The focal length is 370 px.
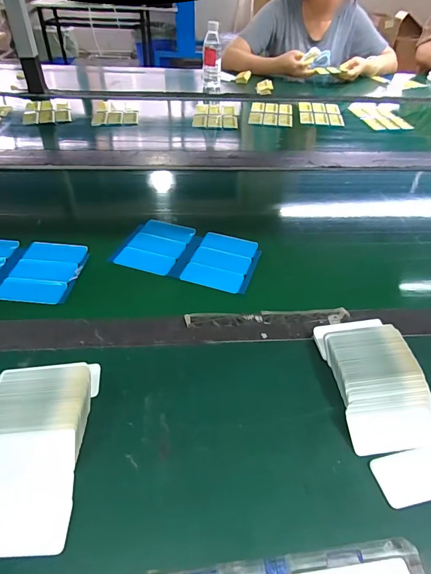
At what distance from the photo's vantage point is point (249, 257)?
53.0 centimetres

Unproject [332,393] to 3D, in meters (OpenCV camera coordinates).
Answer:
(0.118, 0.107, 0.369)

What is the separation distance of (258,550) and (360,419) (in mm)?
141

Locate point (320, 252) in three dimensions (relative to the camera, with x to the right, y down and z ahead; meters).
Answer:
(0.167, -0.055, 0.580)

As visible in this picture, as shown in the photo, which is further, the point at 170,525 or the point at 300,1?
the point at 300,1

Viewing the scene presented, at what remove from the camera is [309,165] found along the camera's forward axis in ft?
2.601

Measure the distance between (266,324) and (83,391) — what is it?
0.697 feet

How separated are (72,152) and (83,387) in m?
0.624

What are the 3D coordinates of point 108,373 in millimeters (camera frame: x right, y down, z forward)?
(-108, 88, 373)

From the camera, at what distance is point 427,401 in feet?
1.159

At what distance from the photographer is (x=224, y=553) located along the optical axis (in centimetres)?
27.8

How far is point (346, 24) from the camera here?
4.819 ft

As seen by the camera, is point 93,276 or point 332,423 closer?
point 332,423

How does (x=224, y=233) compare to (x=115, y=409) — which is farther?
(x=224, y=233)

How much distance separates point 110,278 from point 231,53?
1.266 meters

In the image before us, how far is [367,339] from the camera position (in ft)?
1.278

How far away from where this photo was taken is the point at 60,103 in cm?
105.9

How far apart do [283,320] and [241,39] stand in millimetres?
1459

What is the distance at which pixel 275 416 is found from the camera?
34.8cm

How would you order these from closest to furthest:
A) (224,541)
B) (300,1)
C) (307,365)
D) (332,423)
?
1. (224,541)
2. (332,423)
3. (307,365)
4. (300,1)

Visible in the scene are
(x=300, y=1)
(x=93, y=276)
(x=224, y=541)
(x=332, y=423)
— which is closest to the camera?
(x=224, y=541)

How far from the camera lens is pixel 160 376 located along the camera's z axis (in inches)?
14.63

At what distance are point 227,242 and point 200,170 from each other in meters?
0.308
